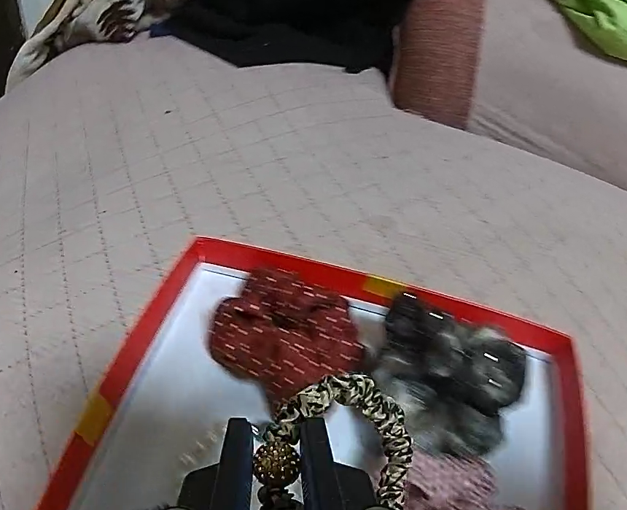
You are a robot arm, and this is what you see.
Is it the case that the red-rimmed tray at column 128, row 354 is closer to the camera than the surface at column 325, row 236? Yes
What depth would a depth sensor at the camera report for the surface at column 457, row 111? That's 21.0 inches.
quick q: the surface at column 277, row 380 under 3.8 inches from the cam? No
